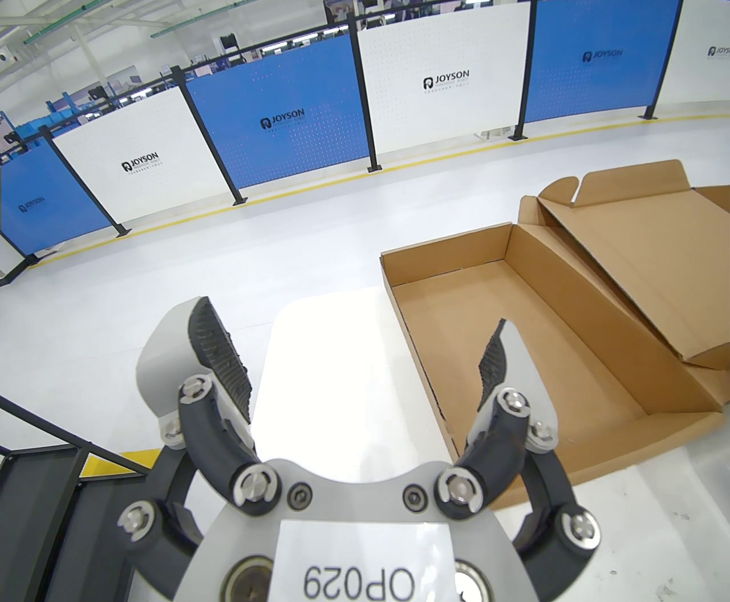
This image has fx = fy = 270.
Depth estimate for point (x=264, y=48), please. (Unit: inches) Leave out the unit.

80.3

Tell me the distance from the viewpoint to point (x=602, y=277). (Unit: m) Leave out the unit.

0.300

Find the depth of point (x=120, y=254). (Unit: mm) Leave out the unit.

2310

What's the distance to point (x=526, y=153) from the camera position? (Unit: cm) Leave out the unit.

224.3

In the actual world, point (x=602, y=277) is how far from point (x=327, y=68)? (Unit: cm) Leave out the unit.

262.4

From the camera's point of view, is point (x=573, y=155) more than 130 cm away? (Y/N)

Y

